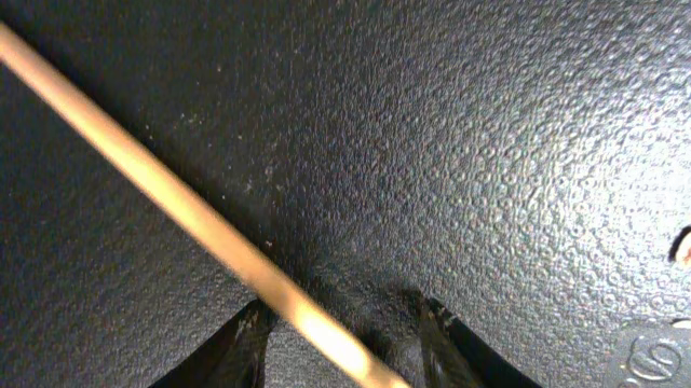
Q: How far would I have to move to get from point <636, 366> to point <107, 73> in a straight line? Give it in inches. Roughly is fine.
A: 7 inches
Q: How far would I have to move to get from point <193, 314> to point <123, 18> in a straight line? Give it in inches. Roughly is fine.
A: 3 inches
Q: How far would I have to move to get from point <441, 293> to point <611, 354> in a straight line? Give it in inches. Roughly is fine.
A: 2 inches
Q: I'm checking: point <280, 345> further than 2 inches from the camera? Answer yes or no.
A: yes
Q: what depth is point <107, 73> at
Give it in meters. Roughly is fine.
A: 0.09 meters
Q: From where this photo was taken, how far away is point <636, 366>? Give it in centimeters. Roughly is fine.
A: 10 centimeters
